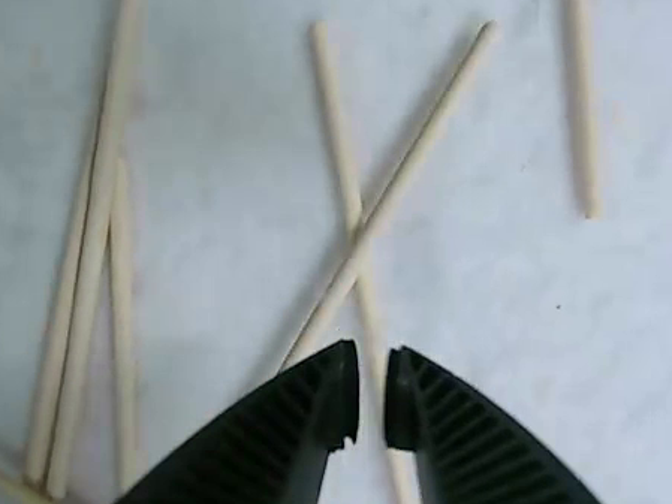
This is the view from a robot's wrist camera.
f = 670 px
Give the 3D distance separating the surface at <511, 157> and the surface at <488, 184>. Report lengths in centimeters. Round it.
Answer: approx 1 centimeter
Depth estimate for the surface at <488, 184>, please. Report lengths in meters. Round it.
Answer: Looks like 0.18 meters.
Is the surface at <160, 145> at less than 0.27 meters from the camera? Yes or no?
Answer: yes
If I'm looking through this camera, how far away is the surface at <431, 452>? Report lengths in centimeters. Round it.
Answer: Looks like 10 centimeters.
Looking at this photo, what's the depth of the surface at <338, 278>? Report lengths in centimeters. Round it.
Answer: It's 19 centimeters away.
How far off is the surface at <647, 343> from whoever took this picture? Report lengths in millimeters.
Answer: Somewhere near 184 millimeters.
